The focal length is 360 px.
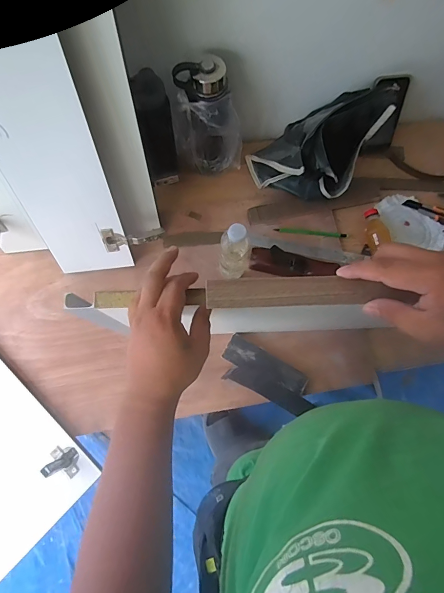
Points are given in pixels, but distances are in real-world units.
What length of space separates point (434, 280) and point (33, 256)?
2.589 feet

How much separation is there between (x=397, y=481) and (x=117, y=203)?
617mm

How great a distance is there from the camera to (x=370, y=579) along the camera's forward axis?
181 millimetres

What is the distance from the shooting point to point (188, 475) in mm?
1243

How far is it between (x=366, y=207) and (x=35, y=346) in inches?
31.51

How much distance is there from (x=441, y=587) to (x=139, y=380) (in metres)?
0.259

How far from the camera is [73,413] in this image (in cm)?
69.0

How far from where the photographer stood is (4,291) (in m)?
0.773

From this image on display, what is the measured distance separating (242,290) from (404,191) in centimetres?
70.7

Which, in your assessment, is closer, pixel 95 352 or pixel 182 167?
pixel 95 352

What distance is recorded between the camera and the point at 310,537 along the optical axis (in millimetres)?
222

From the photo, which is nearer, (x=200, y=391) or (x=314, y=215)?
(x=200, y=391)

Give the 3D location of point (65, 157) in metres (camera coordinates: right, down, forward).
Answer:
(-0.240, -0.214, 0.547)

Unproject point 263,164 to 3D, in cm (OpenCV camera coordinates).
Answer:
(9.4, -30.2, 81.5)

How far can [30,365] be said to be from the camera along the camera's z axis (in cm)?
71.9

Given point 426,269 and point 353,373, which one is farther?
point 353,373

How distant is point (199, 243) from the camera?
0.813m

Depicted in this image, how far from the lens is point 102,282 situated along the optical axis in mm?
765

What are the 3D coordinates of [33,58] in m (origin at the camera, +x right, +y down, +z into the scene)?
(-0.231, -0.291, 0.437)

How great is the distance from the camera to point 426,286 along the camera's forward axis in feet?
0.978

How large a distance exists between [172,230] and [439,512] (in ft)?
2.248

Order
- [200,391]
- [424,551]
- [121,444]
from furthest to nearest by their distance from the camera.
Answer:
1. [200,391]
2. [121,444]
3. [424,551]

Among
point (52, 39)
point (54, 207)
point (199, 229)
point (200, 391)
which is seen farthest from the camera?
point (199, 229)
